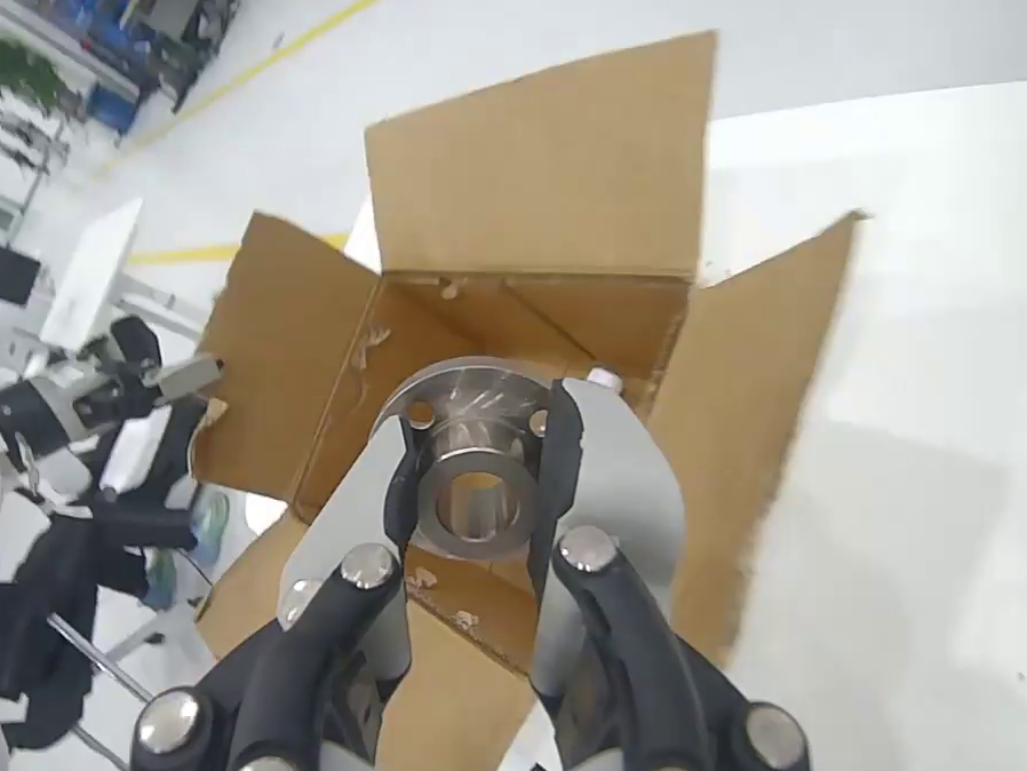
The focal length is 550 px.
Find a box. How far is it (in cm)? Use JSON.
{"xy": [536, 209], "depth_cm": 35.7}
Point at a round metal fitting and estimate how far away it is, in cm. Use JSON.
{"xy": [471, 411], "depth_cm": 12.7}
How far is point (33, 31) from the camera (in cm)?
427.0
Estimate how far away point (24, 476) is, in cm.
37.0
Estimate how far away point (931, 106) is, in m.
0.378
